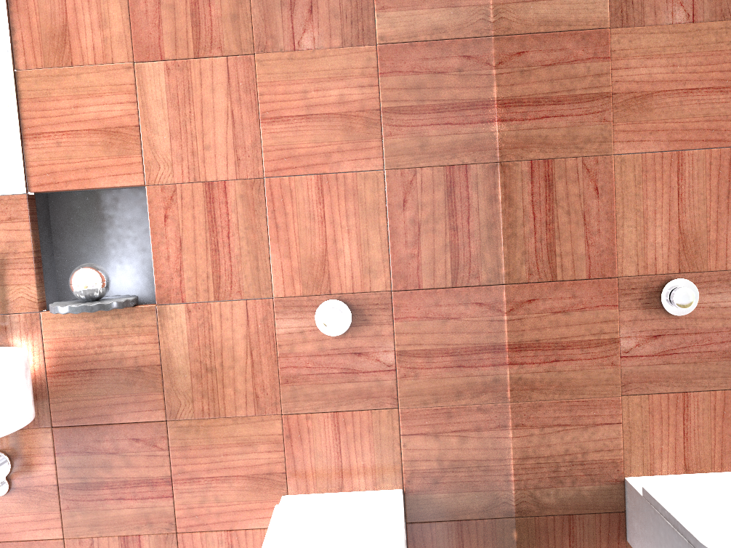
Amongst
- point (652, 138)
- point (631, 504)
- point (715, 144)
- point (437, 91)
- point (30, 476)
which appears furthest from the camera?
point (30, 476)

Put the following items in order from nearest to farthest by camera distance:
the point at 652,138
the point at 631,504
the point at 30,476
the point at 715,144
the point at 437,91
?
the point at 715,144
the point at 652,138
the point at 631,504
the point at 437,91
the point at 30,476

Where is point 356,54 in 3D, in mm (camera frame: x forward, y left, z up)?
(1657, 23, 565)

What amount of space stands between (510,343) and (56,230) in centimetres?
130

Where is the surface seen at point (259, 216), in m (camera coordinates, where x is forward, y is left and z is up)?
(1.70, 0.28, 0.15)

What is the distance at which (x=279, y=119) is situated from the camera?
167 centimetres

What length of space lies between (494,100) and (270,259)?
0.71 metres

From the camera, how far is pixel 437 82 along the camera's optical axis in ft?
5.42

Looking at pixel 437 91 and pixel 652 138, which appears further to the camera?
pixel 437 91

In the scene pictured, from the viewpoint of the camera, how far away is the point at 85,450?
5.79ft

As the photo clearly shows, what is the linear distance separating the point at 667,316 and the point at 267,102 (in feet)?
4.01

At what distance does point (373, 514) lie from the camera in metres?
1.55

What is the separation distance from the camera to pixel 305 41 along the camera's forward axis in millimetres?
1658

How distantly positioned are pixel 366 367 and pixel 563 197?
2.63 feet

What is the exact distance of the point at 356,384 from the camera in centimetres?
173

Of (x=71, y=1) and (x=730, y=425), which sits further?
(x=71, y=1)

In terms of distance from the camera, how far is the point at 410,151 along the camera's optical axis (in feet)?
5.47

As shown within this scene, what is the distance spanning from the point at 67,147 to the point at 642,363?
1510 millimetres

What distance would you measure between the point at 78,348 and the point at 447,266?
3.34 feet

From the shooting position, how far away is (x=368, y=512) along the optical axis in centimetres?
156

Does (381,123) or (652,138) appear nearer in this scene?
(652,138)

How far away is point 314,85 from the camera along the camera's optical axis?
1.67m

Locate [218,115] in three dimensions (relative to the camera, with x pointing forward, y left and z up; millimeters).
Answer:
(1682, 384, 414)
